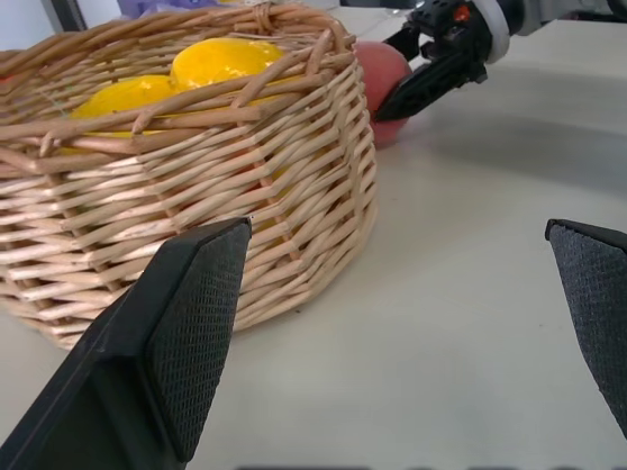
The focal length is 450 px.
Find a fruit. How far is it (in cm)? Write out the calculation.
Position in the image: (214, 60)
Edge pixels: (172, 70), (276, 46)
Size in the image = sqrt((276 - 172)^2 + (70 - 46)^2) = 107 px
Real size ≈ 5.8 cm
Distance = focal length * real size / size in the image = 450 * 5.8 / 107 = 24.4 cm
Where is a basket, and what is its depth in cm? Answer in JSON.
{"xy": [91, 200], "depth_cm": 14.5}
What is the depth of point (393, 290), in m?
0.210
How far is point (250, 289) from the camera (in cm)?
18.2
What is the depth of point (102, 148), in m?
0.138
